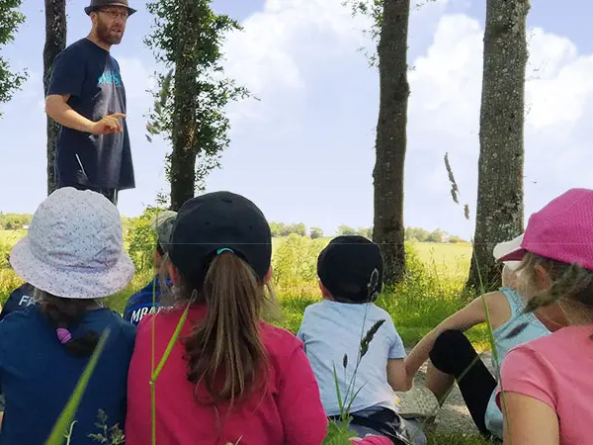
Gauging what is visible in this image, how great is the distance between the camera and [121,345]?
1.97 meters

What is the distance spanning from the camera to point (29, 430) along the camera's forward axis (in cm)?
192

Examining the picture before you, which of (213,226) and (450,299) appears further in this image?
(450,299)

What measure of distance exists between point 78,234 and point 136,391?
0.46m

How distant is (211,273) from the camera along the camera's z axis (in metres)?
1.79

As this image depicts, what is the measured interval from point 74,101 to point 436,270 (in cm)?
673

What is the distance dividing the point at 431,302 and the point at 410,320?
1000 mm

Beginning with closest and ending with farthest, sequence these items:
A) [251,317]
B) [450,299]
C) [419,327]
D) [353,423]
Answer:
[251,317] < [353,423] < [419,327] < [450,299]

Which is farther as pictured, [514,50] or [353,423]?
[514,50]

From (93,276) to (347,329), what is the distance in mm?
1099

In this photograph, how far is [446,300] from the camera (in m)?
8.40

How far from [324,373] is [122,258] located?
96 cm

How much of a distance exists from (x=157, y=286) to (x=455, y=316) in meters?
1.14

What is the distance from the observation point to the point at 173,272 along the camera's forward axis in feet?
6.53

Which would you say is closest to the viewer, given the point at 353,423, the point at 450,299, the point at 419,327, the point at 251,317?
the point at 251,317

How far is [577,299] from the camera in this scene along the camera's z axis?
1649 mm

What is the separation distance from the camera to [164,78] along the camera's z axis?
29.6 inches

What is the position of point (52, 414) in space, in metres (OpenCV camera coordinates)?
(-0.60, 0.48, 1.91)

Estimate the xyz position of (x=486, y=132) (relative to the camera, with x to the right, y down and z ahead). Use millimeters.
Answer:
(1971, -938, 8145)

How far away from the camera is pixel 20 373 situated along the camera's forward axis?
190cm

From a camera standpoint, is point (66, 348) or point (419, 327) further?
point (419, 327)

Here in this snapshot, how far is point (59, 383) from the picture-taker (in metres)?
1.90

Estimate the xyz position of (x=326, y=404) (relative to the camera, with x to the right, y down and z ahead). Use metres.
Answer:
(0.11, 0.65, 2.78)
